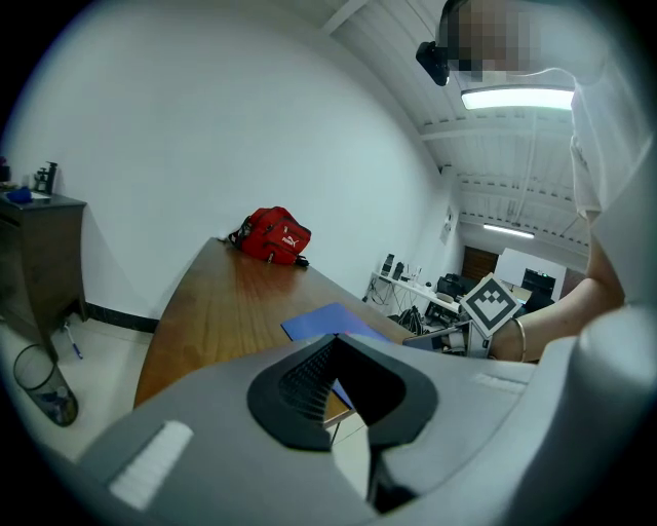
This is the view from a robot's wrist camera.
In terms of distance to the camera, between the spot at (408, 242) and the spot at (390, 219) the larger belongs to the spot at (408, 242).
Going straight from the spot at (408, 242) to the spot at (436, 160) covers 167 cm.
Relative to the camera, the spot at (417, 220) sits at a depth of 200 cm.
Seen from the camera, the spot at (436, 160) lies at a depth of 209 cm.
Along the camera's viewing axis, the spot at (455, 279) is 265 cm out.
